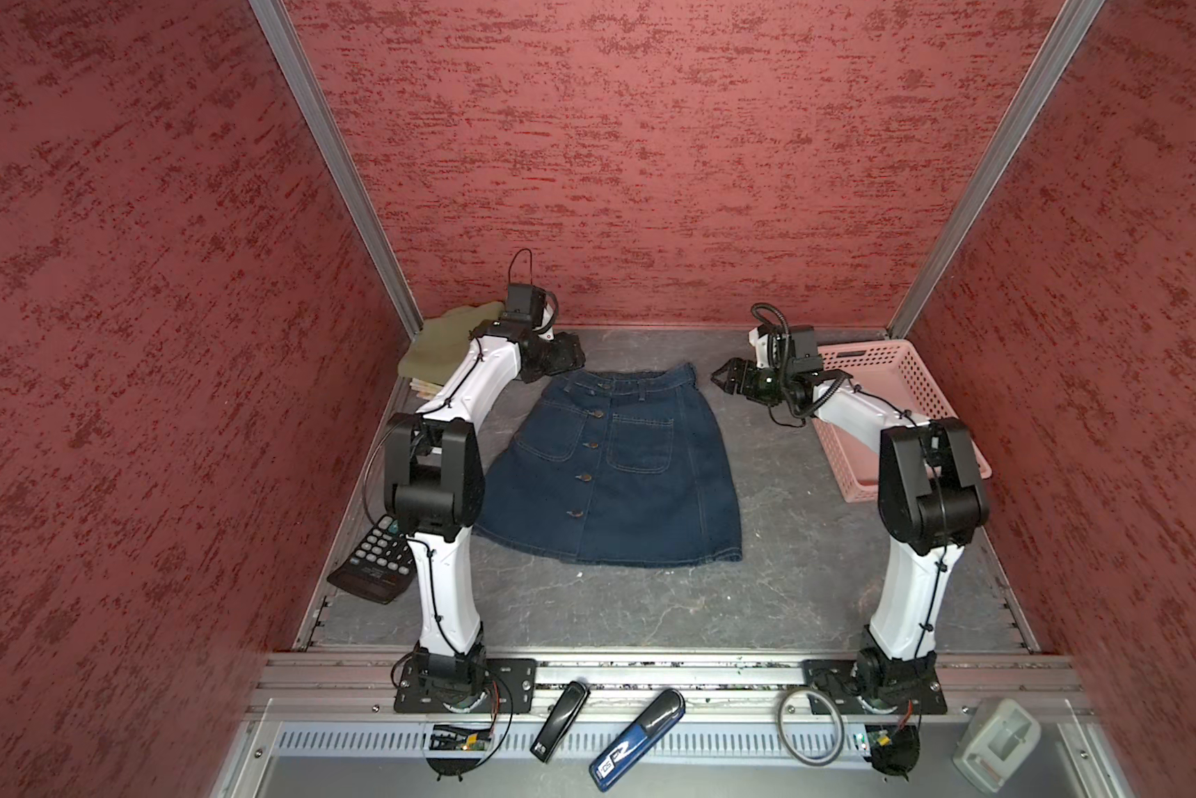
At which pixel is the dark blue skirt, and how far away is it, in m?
(625, 466), 0.986 m
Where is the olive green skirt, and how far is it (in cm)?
(438, 343), 115.1 cm
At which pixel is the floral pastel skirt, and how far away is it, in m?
(417, 384), 1.094 m
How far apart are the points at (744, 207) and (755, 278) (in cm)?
19.3
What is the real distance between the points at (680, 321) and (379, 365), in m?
0.702
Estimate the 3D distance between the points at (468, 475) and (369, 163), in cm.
72.9
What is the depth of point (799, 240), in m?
1.081
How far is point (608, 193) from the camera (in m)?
0.990
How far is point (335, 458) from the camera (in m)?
0.948
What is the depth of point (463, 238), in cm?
107.5
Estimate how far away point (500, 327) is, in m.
0.722
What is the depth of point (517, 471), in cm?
96.4
